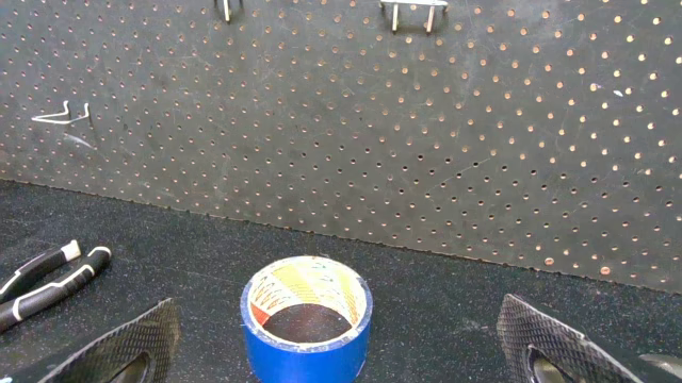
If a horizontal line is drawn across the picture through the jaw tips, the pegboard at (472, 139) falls above it.
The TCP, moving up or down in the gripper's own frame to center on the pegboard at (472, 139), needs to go 3.2 centimeters down.
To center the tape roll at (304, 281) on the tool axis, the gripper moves 3.1 centimeters to the left and 12.3 centimeters down.
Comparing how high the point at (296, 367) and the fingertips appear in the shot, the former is lower.
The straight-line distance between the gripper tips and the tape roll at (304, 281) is 19.1 centimeters.
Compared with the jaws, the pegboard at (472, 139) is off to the right.
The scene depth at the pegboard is 31.6 centimeters.
